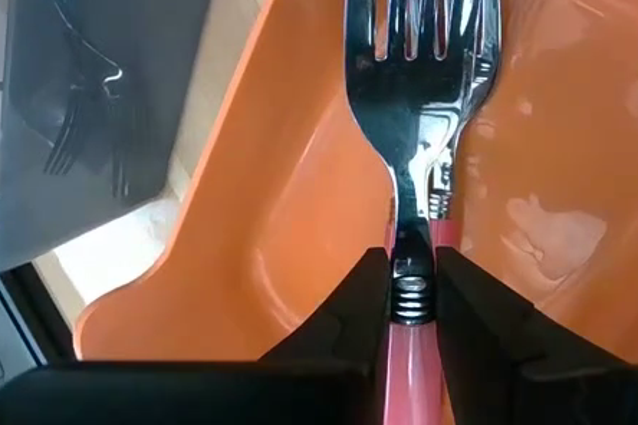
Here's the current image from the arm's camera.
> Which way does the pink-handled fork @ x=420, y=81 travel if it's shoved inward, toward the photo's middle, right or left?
left
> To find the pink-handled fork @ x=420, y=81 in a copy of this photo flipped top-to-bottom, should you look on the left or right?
right
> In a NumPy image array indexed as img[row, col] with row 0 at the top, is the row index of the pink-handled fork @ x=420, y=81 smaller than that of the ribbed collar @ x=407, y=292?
yes
